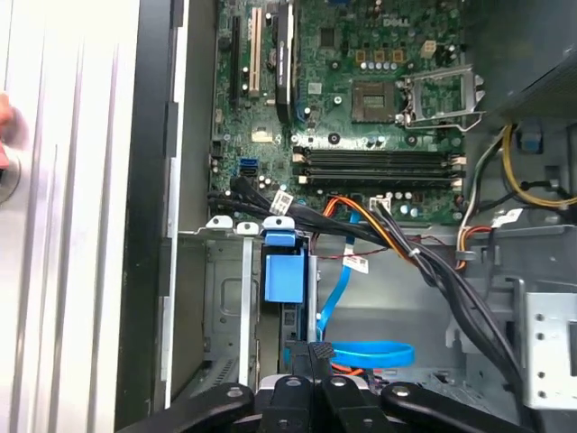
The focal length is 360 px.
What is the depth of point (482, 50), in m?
0.322
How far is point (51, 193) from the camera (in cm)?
37.6
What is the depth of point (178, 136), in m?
0.199
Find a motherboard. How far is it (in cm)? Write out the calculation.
Position in the image: (341, 96)
Edges: (215, 99), (469, 113)
Size in pixels = √((469 - 215)² + (113 - 99)²) = 254 px
Actual size ≈ 24.0 cm
Depth = focal length × actual size / size in pixels = 360 × 24.0 / 254 = 34.0 cm
